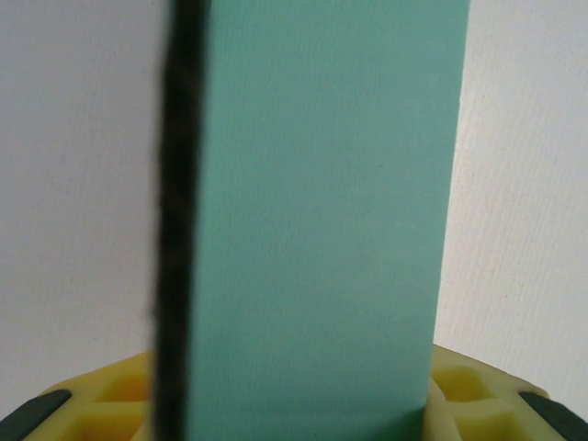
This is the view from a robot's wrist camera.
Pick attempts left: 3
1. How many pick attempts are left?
There are 3 pick attempts left.
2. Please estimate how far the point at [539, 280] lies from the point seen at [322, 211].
18.3 cm
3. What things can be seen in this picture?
A teal flat-faced object with a dark strip along one side, two yellow gripper fingers with dark tips, and a pale surface.
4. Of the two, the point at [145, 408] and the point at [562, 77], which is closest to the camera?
the point at [145, 408]
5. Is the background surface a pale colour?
Yes, it is.
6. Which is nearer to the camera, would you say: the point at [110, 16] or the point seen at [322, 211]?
the point seen at [322, 211]
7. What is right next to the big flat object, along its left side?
A dark strip.
